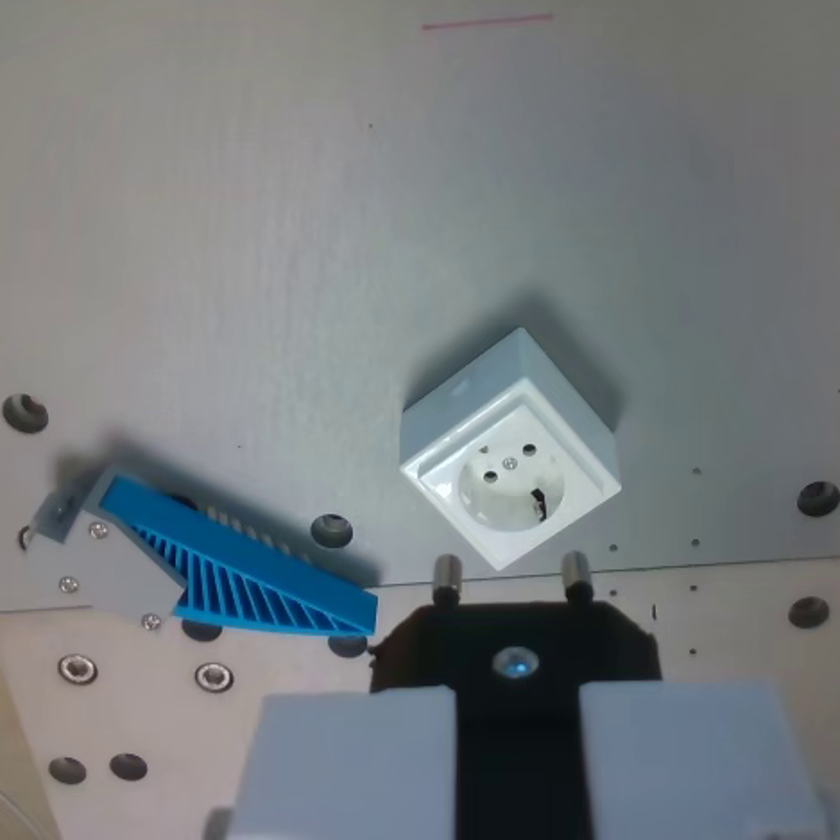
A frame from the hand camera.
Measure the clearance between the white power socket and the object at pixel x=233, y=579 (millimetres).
68
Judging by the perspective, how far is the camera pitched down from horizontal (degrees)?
61
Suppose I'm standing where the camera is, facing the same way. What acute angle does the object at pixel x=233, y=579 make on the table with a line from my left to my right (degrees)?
27
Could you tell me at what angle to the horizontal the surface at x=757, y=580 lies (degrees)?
0
